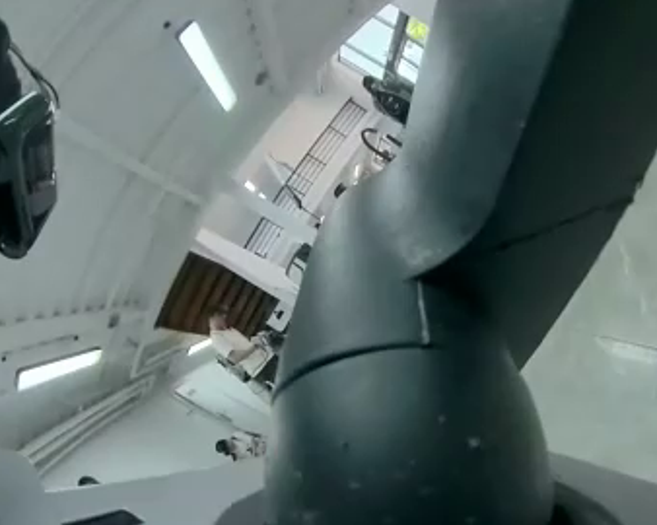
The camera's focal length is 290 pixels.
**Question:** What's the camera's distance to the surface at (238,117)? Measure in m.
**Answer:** The camera sees the surface at (238,117) at a depth of 3.850 metres.

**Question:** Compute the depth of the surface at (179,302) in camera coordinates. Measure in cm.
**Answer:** From the viewpoint of this photo, the surface at (179,302) is 466.3 centimetres away.

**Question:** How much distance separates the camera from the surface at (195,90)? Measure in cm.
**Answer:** Relative to the camera, the surface at (195,90) sits at a depth of 292.6 centimetres.

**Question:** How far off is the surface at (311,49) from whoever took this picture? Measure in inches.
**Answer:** The surface at (311,49) appears at a camera distance of 159.9 inches.

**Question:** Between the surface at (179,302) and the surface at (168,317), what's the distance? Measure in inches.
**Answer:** The 3D distance between the surface at (179,302) and the surface at (168,317) comes to 11.9 inches.

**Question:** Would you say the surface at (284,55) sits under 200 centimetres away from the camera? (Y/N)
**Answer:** N

